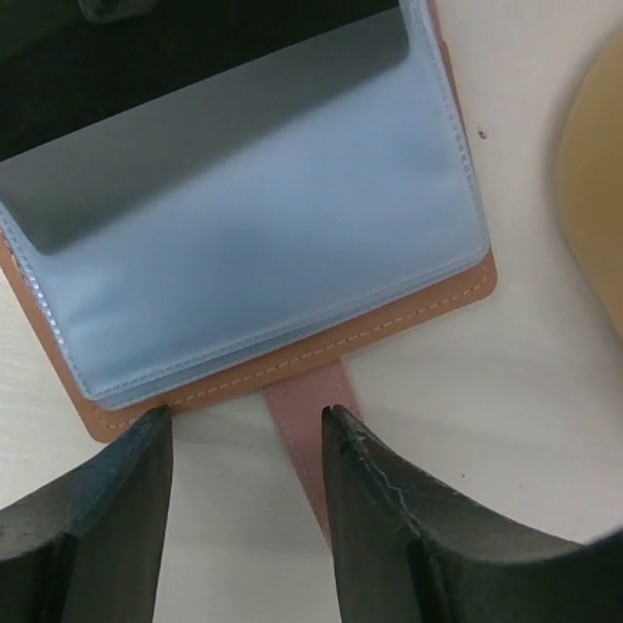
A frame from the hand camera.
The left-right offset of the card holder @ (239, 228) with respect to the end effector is 0.1cm to the left.
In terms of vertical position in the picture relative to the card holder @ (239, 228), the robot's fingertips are further down.
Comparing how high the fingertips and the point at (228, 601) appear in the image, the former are higher.
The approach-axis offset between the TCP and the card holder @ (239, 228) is 1.8cm.
